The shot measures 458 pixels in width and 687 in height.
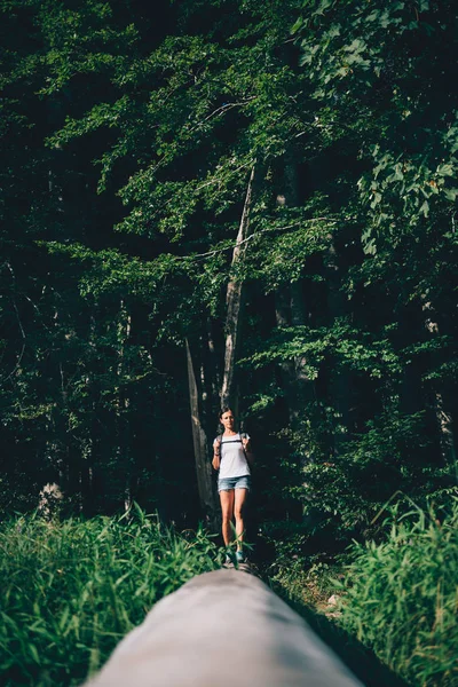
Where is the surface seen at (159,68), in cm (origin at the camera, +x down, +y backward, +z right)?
(-485, -1034, -122)

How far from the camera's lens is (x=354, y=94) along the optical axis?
23.9 feet

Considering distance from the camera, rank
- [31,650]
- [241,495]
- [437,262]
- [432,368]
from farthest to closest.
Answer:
1. [432,368]
2. [437,262]
3. [241,495]
4. [31,650]

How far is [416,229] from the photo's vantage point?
8.27 meters

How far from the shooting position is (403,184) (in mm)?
6418

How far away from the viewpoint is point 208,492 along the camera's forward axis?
10.9 meters

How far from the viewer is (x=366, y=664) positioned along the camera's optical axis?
3678 mm

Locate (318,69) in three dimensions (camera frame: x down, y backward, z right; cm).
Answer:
(-317, -680, 104)

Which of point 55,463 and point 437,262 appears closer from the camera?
point 437,262

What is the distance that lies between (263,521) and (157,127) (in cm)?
742

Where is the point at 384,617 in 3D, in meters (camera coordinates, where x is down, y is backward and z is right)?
(1.78, -3.82, 1.01)

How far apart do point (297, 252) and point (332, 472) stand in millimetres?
3554

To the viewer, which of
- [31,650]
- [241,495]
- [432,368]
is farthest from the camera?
[432,368]

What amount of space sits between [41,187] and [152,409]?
18.1 feet

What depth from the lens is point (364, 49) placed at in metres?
6.16

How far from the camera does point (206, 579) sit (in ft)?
12.5

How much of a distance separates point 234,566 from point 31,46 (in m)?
12.2

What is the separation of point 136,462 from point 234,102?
7.97 metres

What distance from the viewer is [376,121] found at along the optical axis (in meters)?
8.14

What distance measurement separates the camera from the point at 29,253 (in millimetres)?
12258

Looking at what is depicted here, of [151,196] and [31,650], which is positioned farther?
[151,196]

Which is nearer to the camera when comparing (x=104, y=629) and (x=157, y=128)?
(x=104, y=629)

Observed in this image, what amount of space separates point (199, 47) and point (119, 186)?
4.53 metres
